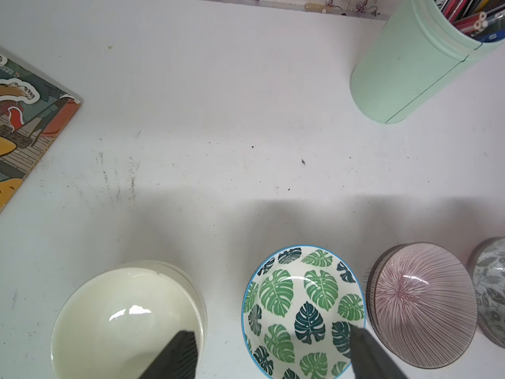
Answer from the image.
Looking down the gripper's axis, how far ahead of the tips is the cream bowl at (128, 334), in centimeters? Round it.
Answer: Approx. 10cm
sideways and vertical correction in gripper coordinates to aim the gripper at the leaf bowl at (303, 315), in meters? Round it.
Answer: Right by 0.03m, down by 0.16m
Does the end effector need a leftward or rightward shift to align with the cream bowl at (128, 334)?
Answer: Left
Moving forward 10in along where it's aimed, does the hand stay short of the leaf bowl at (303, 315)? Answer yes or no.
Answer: No
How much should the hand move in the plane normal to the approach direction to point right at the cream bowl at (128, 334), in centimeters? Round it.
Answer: Left by 14cm, down by 13cm
